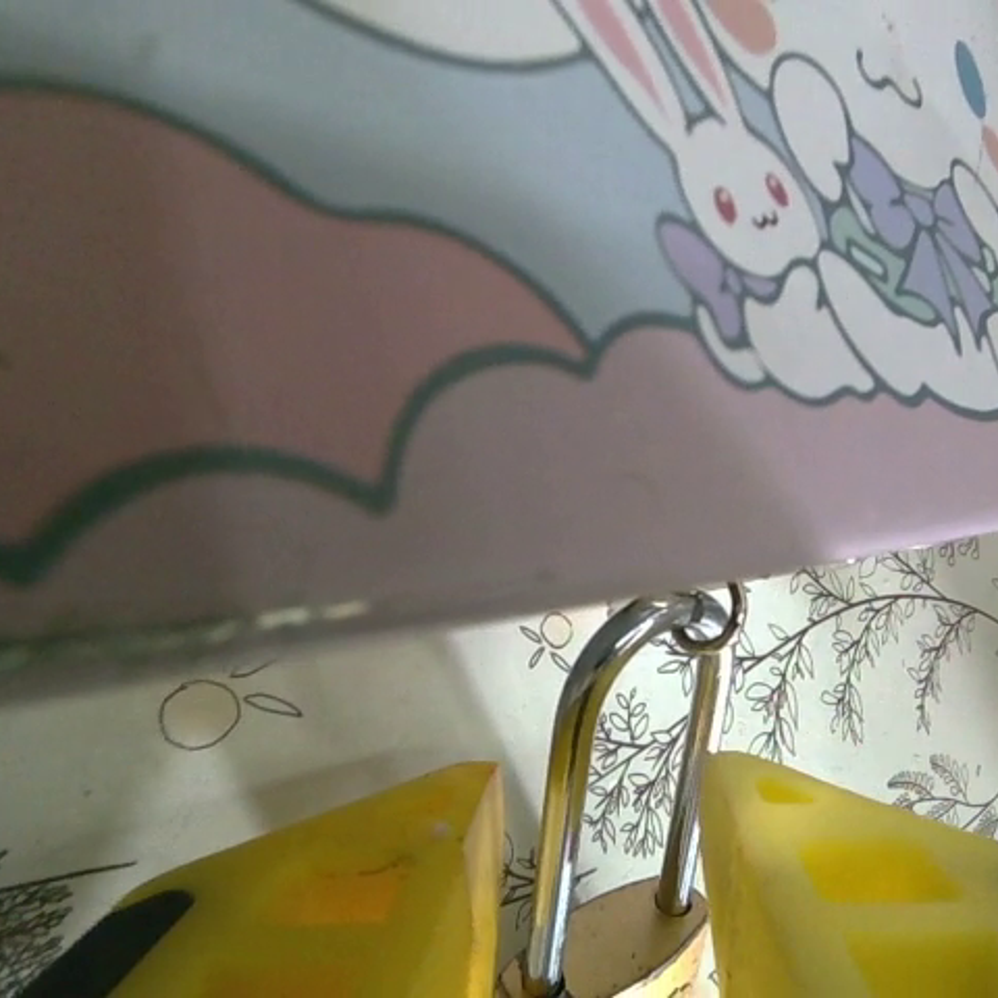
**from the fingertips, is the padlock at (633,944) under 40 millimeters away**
yep

